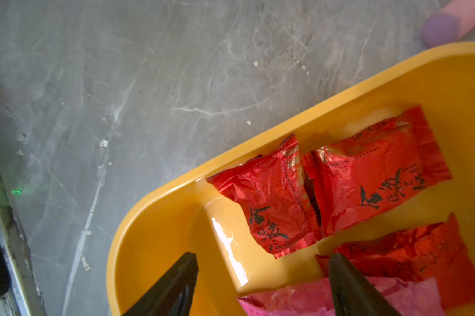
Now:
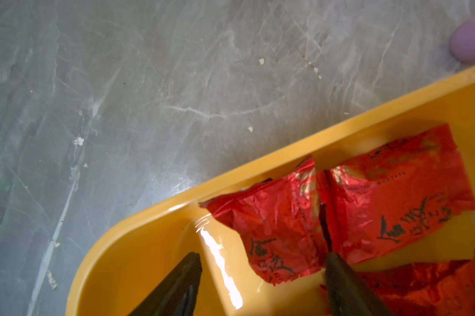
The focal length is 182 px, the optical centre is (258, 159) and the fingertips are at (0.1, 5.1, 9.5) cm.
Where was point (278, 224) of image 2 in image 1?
[271, 193]
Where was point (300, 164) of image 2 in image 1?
[284, 141]
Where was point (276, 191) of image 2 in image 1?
[268, 166]
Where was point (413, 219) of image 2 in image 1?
[389, 188]
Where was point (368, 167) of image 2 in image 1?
[350, 147]
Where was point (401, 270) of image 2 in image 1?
[386, 237]
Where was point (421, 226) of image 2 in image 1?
[397, 194]
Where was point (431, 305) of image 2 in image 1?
[408, 260]
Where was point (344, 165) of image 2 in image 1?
[327, 145]
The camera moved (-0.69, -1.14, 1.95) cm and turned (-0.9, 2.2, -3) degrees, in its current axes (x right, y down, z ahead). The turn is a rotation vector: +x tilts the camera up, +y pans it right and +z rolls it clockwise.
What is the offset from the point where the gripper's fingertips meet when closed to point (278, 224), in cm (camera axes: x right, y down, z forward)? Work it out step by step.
In image 1: (271, 193)
Lens distortion: small, but non-square pixels can throw off triangulation
Depth by eye ≈ 8.7 cm
Right of the camera ≈ 1.0 cm
Down from the camera ≈ 2.9 cm
Offset = (right, down, depth) - fingertips = (1.0, 2.9, 8.7) - (0.1, 5.1, 9.5) = (0.9, -2.2, -0.8) cm
Is that point where the fingertips would close? no
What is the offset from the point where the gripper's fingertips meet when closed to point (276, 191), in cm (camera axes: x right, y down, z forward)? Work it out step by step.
In image 1: (268, 166)
Lens distortion: small, but non-square pixels can throw off triangulation
Depth by eye ≈ 8.4 cm
Right of the camera = (x - centre x) · depth / focal length = (276 - 258) · 8.4 / 182 = 0.8 cm
Down from the camera = (y - centre y) · depth / focal length = (191 - 159) · 8.4 / 182 = 1.5 cm
Offset = (right, down, depth) - fingertips = (0.8, 1.5, 8.4) - (0.1, 5.1, 9.5) = (0.7, -3.6, -1.1) cm
Is that point where the fingertips would close? no
